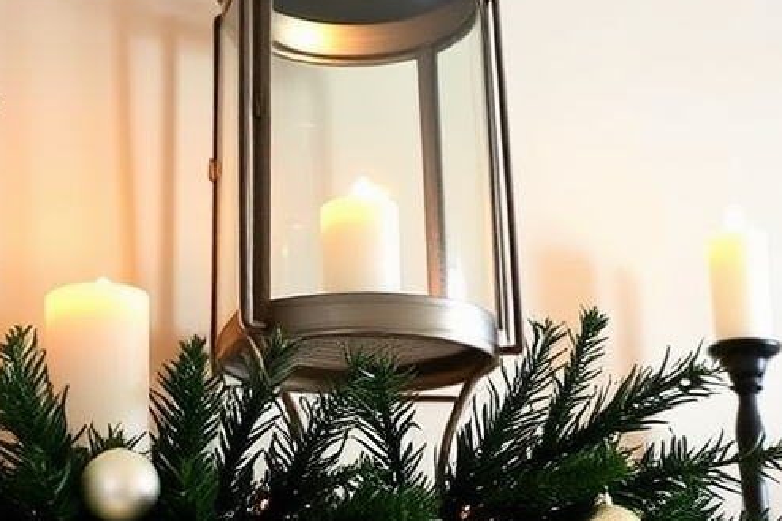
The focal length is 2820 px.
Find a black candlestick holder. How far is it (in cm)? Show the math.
Pixel: (747, 410)
Edge pixels: (743, 333), (755, 518)
Size in pixels = √((755 − 743)² + (518 − 333)²) = 185 px
True size ≈ 14.9 cm
Distance from the camera = focal length × true size / size in pixels = 2820 × 14.9 / 185 = 227.1 cm
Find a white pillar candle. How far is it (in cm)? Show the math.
Pixel: (100, 353)
Edge pixels: (89, 282), (127, 436)
Size in pixels = √((127 − 89)² + (436 − 282)²) = 159 px
True size ≈ 10.6 cm
Distance from the camera = focal length × true size / size in pixels = 2820 × 10.6 / 159 = 188.0 cm
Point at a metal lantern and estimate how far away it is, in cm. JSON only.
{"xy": [360, 122], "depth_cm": 203.7}
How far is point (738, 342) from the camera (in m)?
2.241
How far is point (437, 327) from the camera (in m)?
1.942
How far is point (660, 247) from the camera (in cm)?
237.4
